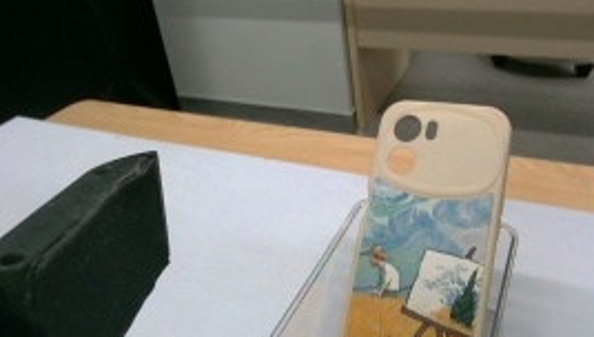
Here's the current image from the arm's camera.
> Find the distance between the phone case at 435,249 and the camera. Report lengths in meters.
Its depth is about 0.273 m.
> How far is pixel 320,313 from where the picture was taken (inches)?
About 13.1 in from the camera.
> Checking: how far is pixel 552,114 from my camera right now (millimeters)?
1659 mm from the camera.
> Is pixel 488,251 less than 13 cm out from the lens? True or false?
false
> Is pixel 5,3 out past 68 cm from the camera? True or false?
true
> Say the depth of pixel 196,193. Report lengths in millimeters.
It's about 477 mm away.
